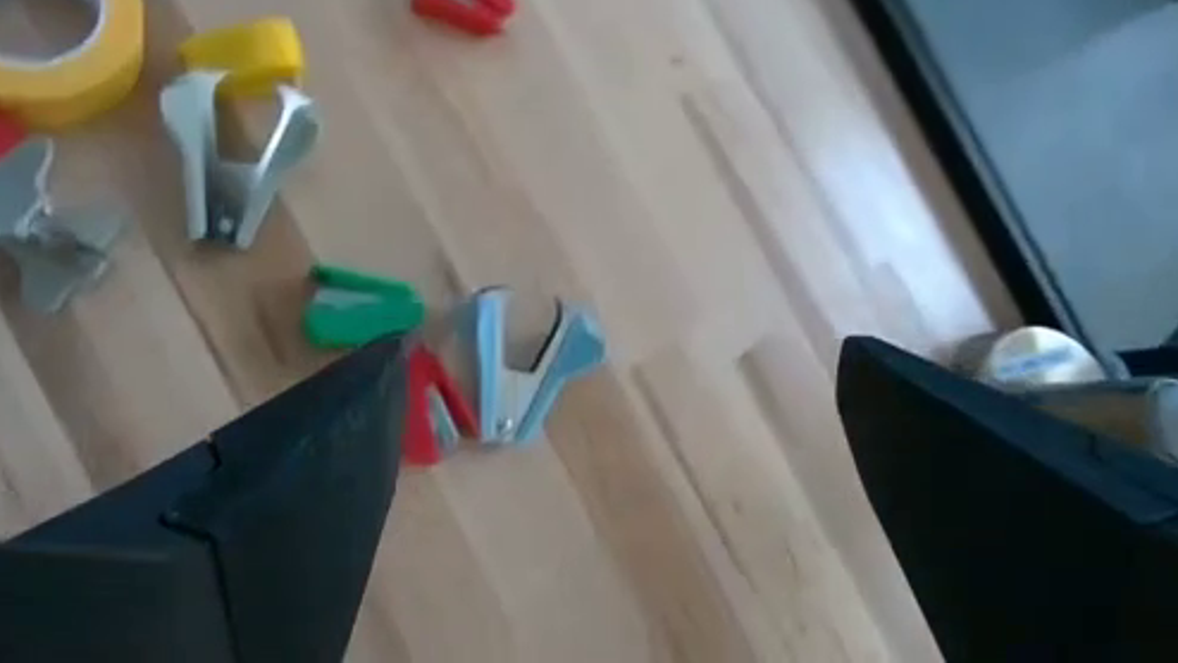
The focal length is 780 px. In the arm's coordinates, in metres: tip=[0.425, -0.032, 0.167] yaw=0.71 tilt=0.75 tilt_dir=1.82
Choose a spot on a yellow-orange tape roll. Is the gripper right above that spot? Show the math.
Yellow-orange tape roll: at (20, 13)
Spot straight below the gripper: (395, 424)
Gap right in the image ≈ -0.132 m
Gap up in the image ≈ 0.125 m
Image right, in the arm's axes = (cos(yaw), sin(yaw)) = (cos(0.71), sin(0.71)) = (0.758, 0.652)
Image up, in the arm's axes = (-sin(yaw), cos(yaw)) = (-0.652, 0.758)
Move = gap right · image right + gap up · image up = -0.132 · (0.758, 0.652) + 0.125 · (-0.652, 0.758) = (-0.182, 0.009) m
Goal = tip + move = (0.425, -0.032) + (-0.182, 0.009) = (0.243, -0.023) m
Distance to move = √((-0.182)² + 0.009²) = 0.182 m
Lined up (within 0.02 m)? 0.182 ≥ 0.02, so no
